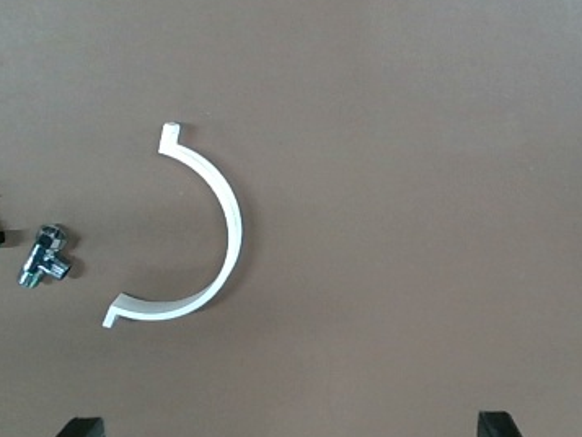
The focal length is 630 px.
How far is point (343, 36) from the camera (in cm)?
52.8
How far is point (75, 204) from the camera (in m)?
0.565
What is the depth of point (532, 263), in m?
0.556
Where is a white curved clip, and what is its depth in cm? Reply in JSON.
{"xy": [131, 307], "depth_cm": 56.6}
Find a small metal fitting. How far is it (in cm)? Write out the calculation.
Position in the image: (44, 261)
Endpoints: (31, 252), (69, 269)
Apparent size = √((69 − 31)² + (269 − 252)²) = 42 px
True size ≈ 3.7 cm
Distance = focal length × true size / apparent size = 630 × 3.7 / 42 = 55.5 cm
